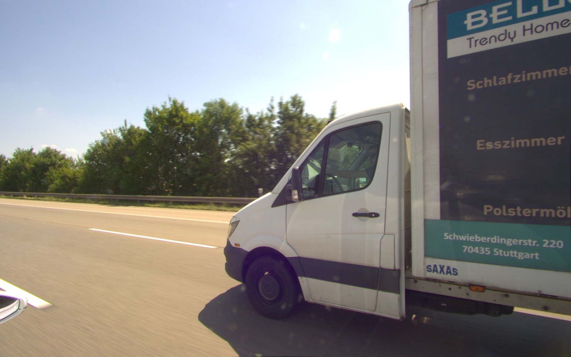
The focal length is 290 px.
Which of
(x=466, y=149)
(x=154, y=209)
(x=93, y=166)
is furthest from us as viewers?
(x=93, y=166)

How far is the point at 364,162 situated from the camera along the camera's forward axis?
2817mm

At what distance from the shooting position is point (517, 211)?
6.76ft

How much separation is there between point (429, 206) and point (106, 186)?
35144 mm

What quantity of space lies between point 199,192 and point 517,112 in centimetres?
2295

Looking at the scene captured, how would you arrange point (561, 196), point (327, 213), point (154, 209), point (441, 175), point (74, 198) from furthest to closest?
point (74, 198)
point (154, 209)
point (327, 213)
point (441, 175)
point (561, 196)

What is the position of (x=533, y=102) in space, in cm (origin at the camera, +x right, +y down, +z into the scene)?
(171, -54, 201)

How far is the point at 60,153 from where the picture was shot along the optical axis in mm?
40709

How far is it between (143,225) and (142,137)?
1920 cm

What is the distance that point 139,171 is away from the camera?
27397mm

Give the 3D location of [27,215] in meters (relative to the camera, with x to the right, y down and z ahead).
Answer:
(-12.92, 1.52, 14.59)

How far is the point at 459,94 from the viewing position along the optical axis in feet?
8.08

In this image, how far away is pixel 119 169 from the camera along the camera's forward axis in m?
27.9

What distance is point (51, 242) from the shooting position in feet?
25.2

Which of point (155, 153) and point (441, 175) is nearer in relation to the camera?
point (441, 175)

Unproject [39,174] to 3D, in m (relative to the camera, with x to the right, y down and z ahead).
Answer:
(-33.34, -1.24, 39.47)

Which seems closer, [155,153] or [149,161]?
[149,161]

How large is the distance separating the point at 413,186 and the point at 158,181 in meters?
27.4

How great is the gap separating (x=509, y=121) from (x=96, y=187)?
1487 inches

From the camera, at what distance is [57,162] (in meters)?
40.2

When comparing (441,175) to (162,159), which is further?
(162,159)

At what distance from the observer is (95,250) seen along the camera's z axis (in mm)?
6858

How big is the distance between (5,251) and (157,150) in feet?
69.8
